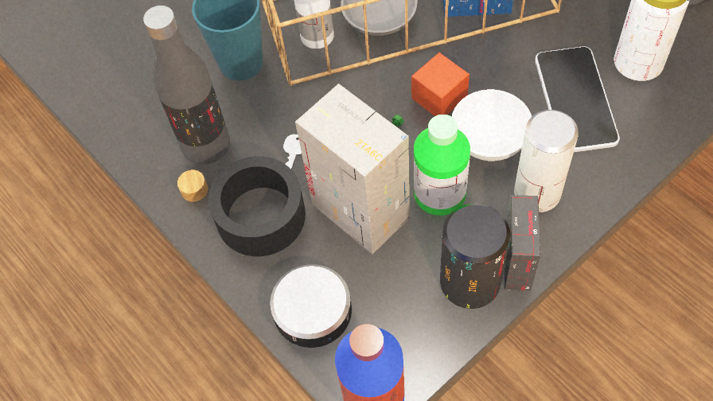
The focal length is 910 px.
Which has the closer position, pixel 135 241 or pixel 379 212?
pixel 379 212

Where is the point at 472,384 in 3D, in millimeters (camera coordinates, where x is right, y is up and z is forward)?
(209, -333, 1639)

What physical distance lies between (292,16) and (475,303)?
469mm

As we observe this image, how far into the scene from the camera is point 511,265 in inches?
36.60

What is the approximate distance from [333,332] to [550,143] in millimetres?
295

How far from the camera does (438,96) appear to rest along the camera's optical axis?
1.06 m

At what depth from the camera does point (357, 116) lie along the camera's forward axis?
2.949 feet

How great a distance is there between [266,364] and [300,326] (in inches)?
30.20

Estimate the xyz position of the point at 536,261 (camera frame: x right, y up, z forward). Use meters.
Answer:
(0.182, -0.062, 0.918)

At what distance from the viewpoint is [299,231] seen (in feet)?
3.38

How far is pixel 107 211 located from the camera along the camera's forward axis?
1.86 m

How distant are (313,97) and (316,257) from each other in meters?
0.22

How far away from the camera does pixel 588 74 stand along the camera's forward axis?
1.11 m

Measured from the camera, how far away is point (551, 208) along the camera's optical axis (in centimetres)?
102.2

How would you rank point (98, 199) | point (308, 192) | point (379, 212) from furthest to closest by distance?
point (98, 199)
point (308, 192)
point (379, 212)

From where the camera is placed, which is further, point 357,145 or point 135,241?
point 135,241

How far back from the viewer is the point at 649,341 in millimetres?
1659

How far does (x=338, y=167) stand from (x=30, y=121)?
4.242ft

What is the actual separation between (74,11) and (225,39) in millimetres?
284

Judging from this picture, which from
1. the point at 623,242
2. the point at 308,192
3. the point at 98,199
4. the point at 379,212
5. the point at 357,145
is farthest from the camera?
the point at 98,199

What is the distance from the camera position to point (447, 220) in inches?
35.21

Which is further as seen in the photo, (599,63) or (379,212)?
(599,63)

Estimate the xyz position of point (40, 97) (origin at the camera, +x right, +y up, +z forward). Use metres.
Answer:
(-0.401, 0.131, 1.150)
